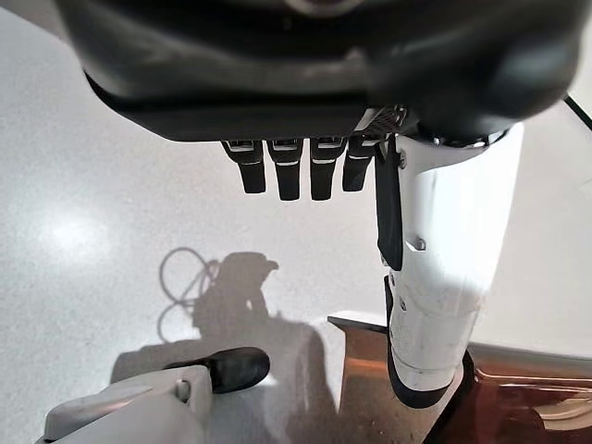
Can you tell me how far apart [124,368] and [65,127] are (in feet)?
1.661

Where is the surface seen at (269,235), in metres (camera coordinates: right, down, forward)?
(-0.079, 0.041, 0.669)

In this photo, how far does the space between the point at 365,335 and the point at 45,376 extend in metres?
0.561

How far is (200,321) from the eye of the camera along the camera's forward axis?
556 mm

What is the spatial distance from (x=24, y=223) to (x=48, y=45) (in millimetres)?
455

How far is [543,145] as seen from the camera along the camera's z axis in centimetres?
112.8

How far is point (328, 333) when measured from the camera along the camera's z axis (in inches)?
24.26

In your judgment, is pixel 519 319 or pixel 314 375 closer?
pixel 314 375

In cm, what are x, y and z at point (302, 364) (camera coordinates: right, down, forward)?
(-0.4, 28.4, 57.6)

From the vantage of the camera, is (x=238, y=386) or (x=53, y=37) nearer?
(x=238, y=386)

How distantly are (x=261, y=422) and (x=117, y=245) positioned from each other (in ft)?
1.356

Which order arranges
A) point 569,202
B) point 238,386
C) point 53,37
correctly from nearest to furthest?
point 238,386 → point 53,37 → point 569,202

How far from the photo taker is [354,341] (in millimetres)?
622

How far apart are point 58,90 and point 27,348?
1.759 ft

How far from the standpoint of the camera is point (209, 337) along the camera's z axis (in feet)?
1.804

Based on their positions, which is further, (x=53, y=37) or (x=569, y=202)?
(x=569, y=202)

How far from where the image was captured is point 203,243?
0.617m

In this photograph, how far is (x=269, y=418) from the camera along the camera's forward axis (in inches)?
20.69

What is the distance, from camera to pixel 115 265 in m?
0.553

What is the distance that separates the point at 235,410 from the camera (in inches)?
20.34

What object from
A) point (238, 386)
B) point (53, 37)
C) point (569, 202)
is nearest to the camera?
point (238, 386)

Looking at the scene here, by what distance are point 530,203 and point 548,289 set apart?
0.922 ft

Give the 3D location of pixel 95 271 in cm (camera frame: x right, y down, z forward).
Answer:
(-37.8, 9.8, 54.1)
